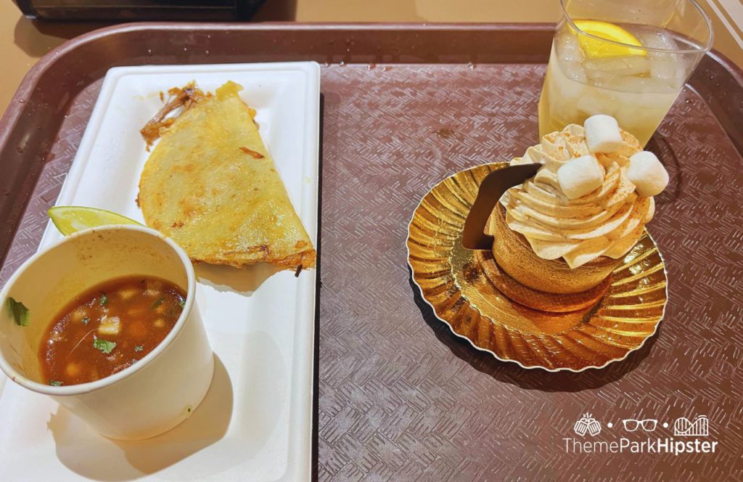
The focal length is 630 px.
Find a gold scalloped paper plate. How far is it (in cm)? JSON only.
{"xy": [514, 319], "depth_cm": 32.5}
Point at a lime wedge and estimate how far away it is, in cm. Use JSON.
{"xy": [84, 218], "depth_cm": 31.3}
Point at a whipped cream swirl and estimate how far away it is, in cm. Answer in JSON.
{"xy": [583, 213], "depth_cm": 29.2}
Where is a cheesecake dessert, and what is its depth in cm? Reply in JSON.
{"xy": [575, 212], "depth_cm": 29.2}
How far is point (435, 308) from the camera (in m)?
0.32
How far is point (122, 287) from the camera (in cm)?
28.8
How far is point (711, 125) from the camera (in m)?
0.43
